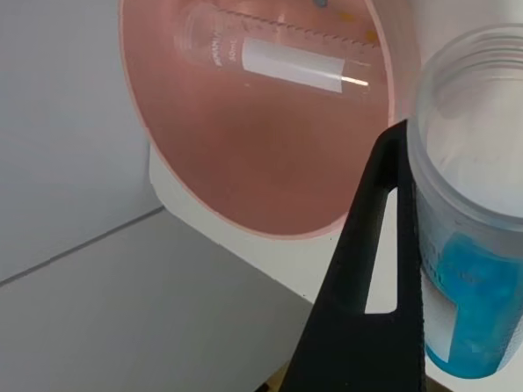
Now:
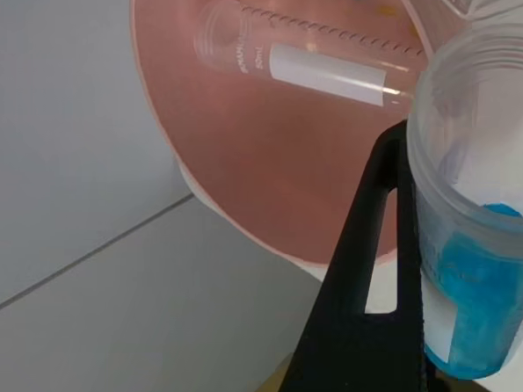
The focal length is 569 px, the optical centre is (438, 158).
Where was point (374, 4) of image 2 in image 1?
[336, 11]
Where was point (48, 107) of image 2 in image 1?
[32, 104]
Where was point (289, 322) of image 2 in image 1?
[252, 354]
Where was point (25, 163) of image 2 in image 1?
[6, 156]
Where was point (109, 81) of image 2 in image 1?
[90, 85]
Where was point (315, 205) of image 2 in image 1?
[280, 189]
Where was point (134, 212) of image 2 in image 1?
[104, 217]
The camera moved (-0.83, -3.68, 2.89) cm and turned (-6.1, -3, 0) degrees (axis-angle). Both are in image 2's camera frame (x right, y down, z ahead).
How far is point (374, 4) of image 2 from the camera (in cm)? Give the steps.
Same point in image 1: (336, 11)
Lens distortion: small
Without the rotation = (336, 11) rotated by (6.1, 3, 0) degrees = (364, -54)
Disparity in y = -54 − 4 = -58 px
Pixels from centre = -54 − 158 = -212 px
Depth = (focal length × move down − pixels from centre × move ahead) ÷ disparity = (569 × (-3.68) − (-212) × 2.89) ÷ (-58) = (-2093.92 − (-612.68)) ÷ (-58) = -1481.24 ÷ (-58) = 25.5 cm
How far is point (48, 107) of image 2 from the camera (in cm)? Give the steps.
Same point in image 1: (32, 104)
Lens distortion: small
Without the rotation = (32, 104) rotated by (6.1, 3, 0) degrees = (70, 45)
Disparity in y = 45 − 107 = -62 px
Pixels from centre = 45 − 158 = -113 px
Depth = (focal length × move down − pixels from centre × move ahead) ÷ disparity = (569 × (-3.68) − (-113) × 2.89) ÷ (-62) = (-2093.92 − (-326.57)) ÷ (-62) = -1767.35 ÷ (-62) = 28.5 cm
